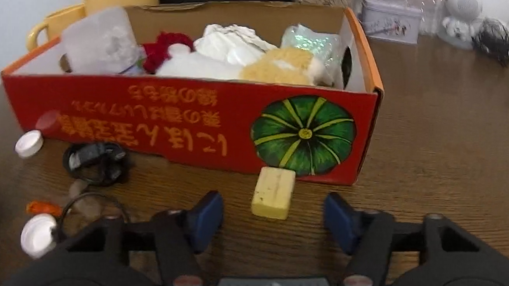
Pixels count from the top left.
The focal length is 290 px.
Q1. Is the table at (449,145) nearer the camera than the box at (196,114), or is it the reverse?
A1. The box, I think.

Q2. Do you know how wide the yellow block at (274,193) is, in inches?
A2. That'd be about 0.9 in.

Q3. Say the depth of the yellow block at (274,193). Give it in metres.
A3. It's roughly 0.166 m from the lens.

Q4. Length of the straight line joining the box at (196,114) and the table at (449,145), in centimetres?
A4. I'd say 21.4 cm.

